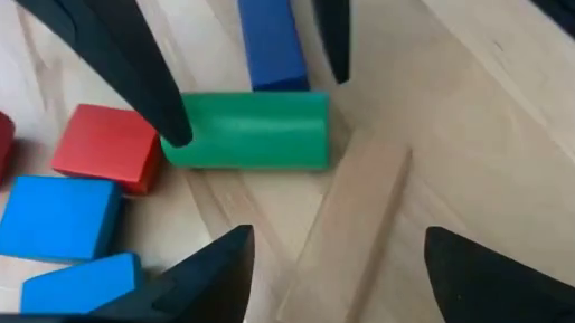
Of the two candidates, the plain wooden bar at pixel [346, 240] and the green cylinder, the one nearest the TCP is the plain wooden bar.
For the fingertips to be even with the dark blue bar at pixel [269, 35], the arm must advance 75 millimetres.
In its own frame, the gripper should go toward the dark blue bar at pixel [269, 35] by 27 millimetres left and 63 millimetres up.
